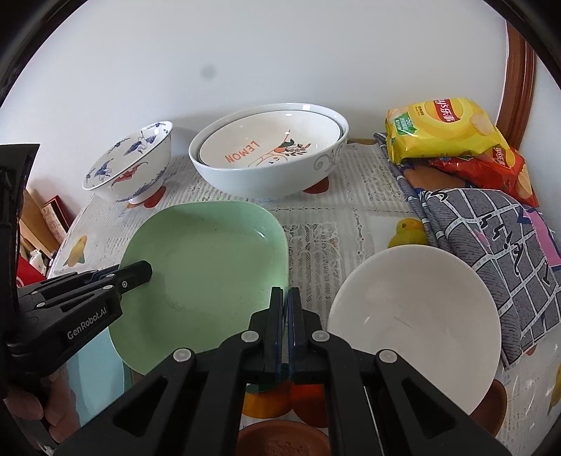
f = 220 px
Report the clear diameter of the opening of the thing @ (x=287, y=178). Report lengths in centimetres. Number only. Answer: 18.9
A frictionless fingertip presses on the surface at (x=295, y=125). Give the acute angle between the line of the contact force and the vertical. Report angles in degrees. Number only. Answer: 61
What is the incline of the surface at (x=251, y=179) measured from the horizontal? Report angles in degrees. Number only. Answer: 75
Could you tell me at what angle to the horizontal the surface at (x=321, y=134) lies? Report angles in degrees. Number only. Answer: 62
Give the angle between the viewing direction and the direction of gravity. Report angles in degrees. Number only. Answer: 41
